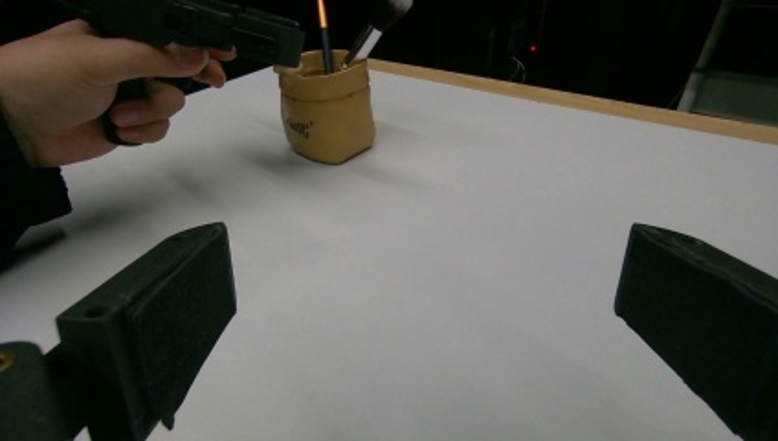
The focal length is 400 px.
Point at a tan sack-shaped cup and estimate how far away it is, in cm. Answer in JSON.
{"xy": [325, 100], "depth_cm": 31.2}
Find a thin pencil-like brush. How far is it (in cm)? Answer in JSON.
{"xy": [371, 32], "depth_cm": 30.7}
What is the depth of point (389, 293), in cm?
22.0
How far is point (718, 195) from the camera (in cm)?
26.8
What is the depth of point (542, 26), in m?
1.812
